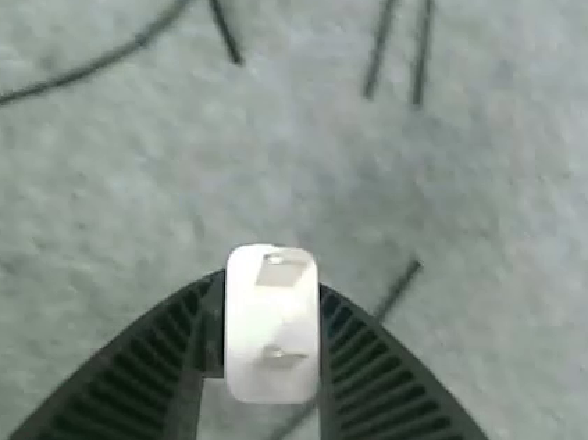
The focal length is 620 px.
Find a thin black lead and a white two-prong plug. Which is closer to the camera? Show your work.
Thin black lead: pixel (401, 286), depth: about 33.5 cm
White two-prong plug: pixel (268, 344), depth: about 11.7 cm
Compare the depths: 11.7 < 33.5
Answer: white two-prong plug
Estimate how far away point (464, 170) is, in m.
0.34
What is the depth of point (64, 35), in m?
0.26
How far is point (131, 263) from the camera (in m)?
0.28
